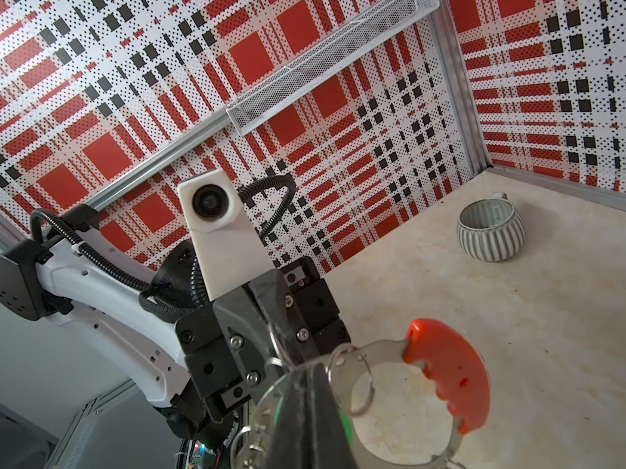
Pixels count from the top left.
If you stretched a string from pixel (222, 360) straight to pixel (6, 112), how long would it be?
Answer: That's roughly 70.3 centimeters.
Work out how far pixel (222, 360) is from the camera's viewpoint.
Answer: Depth: 17.9 centimeters.
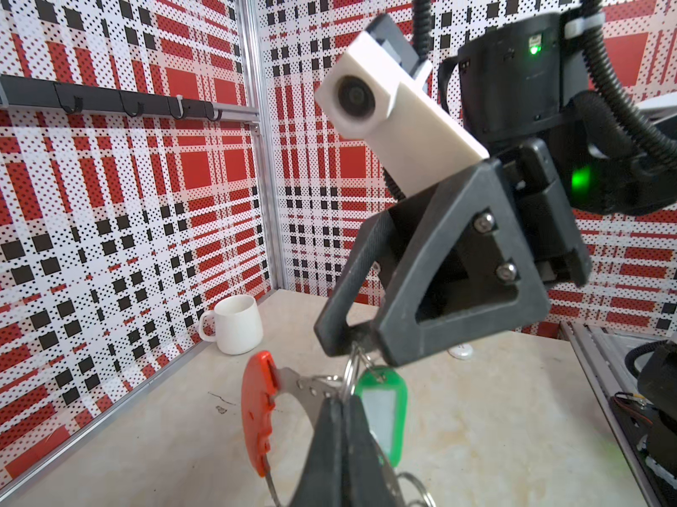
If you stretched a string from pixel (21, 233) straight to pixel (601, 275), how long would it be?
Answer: That's roughly 98.0 centimeters.
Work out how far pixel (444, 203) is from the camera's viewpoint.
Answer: Depth: 11.4 centimeters.
